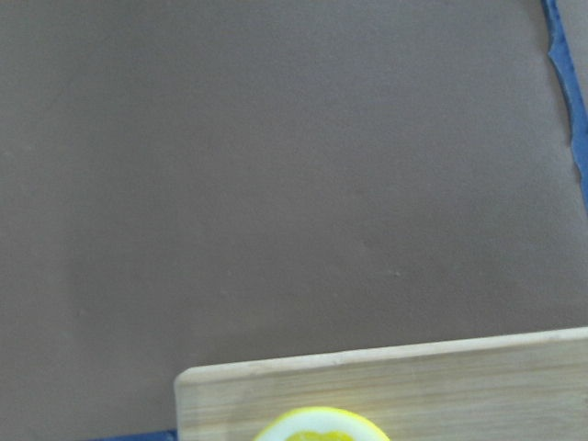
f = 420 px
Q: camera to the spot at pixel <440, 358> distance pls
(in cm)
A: 16
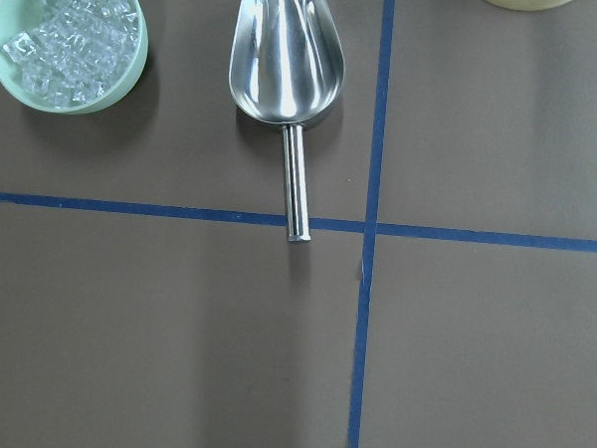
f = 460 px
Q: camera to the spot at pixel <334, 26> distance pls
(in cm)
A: 38
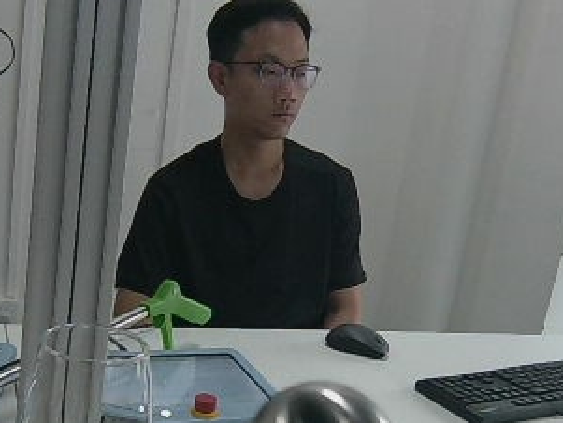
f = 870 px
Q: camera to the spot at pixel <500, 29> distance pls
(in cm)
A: 258
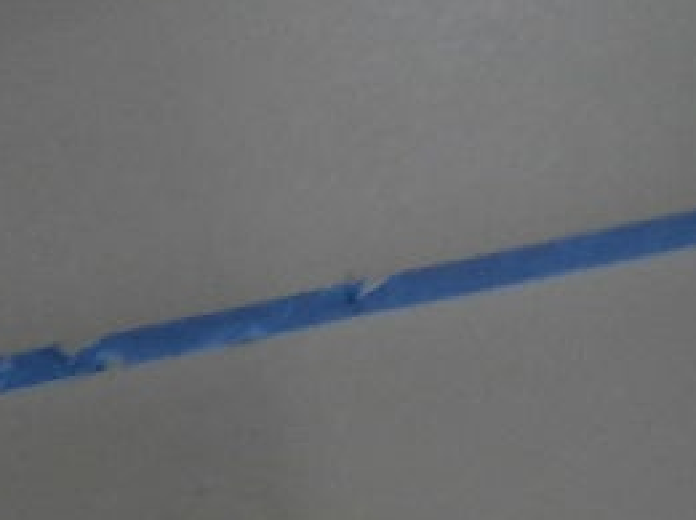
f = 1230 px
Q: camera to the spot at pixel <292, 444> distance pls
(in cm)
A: 33
